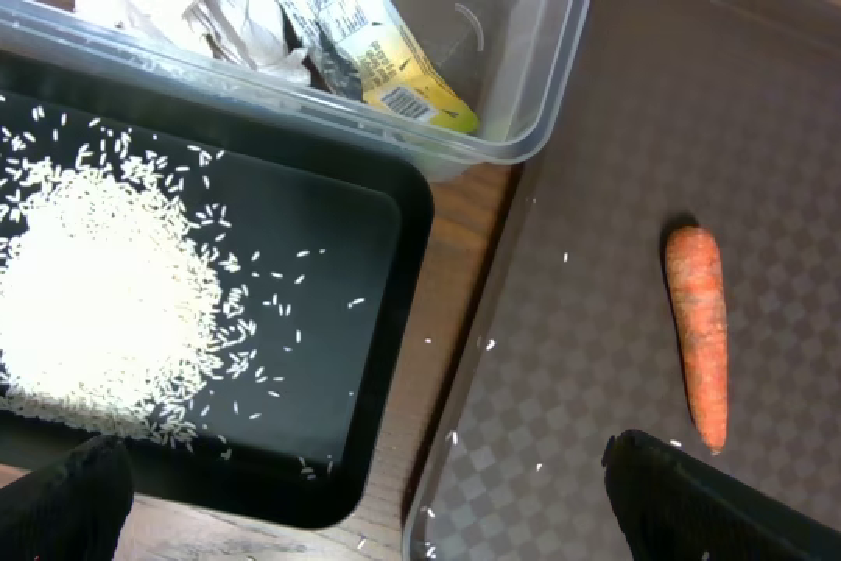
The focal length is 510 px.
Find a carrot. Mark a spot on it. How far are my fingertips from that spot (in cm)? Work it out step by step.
Where the fingertips would meet: pixel (360, 460), depth ≈ 9.5 cm
Carrot: pixel (692, 246), depth ≈ 28.1 cm
Ahead = object depth - fingertip depth = 28.1 - 9.5 = 18.6 cm
Right of the fingertips ≈ 18.3 cm
Down from the fingertips ≈ -5.3 cm
Straight-line distance = sqrt(ahead^2 + right^2 + down^2) = sqrt(18.6^2 + 18.3^2 + (-5.3)^2) = 26.6 cm
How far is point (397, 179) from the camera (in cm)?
26.8
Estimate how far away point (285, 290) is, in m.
0.281
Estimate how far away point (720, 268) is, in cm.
28.6
